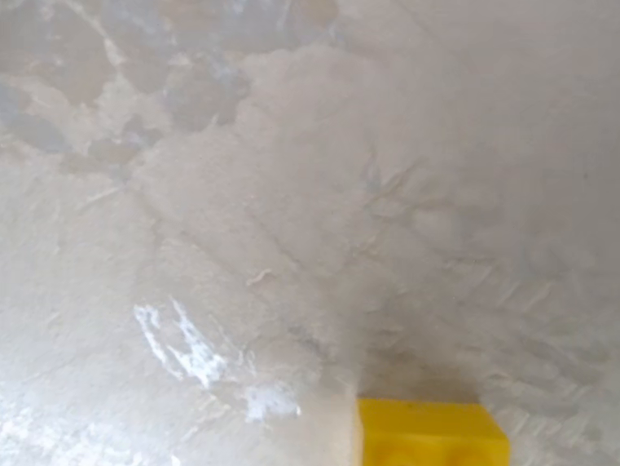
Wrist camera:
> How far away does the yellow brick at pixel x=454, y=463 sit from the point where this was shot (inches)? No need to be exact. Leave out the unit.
5
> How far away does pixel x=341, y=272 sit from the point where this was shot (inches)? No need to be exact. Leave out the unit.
5
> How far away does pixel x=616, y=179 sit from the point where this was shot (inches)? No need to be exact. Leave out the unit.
5
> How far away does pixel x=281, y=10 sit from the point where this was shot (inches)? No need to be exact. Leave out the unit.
5
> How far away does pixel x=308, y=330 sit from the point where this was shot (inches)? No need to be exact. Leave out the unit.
5
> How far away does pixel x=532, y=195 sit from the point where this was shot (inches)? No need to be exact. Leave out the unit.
5
